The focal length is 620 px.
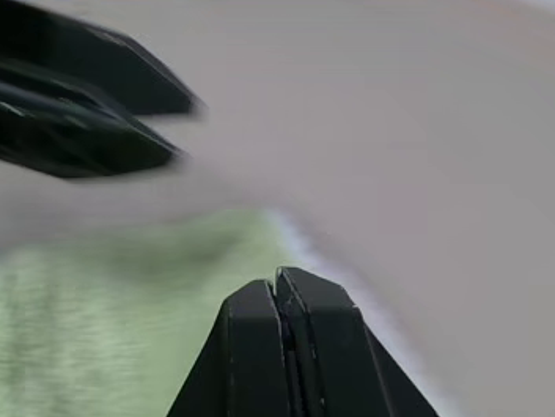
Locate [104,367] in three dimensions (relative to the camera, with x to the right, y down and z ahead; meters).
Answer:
(-0.058, 0.053, 0.199)

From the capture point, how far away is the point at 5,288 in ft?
0.758

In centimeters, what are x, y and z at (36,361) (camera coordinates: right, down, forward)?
(-8.1, 5.2, 20.0)

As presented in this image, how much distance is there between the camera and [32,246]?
25.7 centimetres

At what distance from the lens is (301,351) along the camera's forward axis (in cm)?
7.2

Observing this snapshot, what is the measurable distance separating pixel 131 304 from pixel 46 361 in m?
0.039

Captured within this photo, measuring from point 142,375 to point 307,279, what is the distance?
12.9cm

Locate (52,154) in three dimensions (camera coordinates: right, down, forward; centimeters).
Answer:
(-5.6, -1.3, 15.1)

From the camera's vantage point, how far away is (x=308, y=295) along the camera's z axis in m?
0.081

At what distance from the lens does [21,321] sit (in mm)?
216

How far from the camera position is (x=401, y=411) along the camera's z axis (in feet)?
0.221

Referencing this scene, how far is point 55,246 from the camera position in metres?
0.259

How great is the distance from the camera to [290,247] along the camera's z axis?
11.05 inches

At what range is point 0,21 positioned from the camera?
0.651 ft
